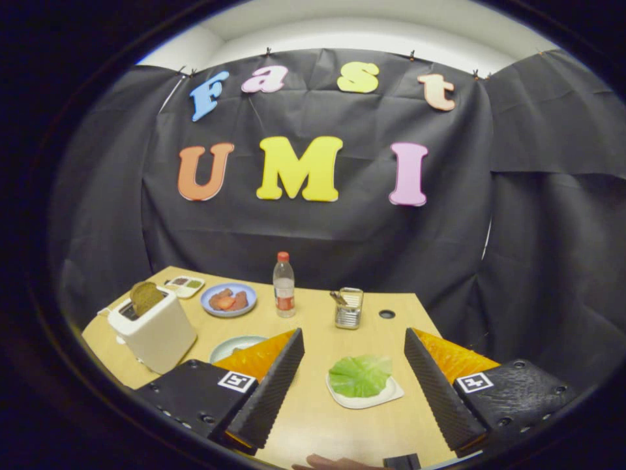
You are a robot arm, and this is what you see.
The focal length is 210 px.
### is the camera less than 0.4 m away from the surface at (210, 298)
Return JSON.
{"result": false}

### The surface at (282, 256) and the surface at (301, 132): which one is nearer to the camera? Return JSON.
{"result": "surface at (282, 256)"}

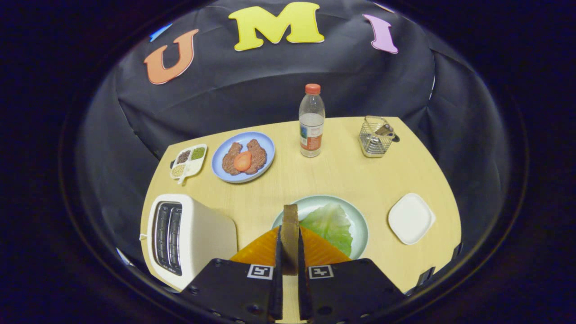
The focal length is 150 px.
### is the camera less than 0.2 m away from the surface at (267, 177)
Return JSON.
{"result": false}

### The surface at (287, 131) and the surface at (305, 145): which one is nearer to the camera? Return JSON.
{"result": "surface at (305, 145)"}

